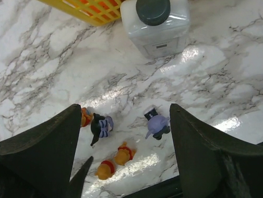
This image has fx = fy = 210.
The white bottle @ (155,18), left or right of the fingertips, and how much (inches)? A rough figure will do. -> 1 inch to the right
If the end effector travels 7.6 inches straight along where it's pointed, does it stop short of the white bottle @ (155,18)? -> No
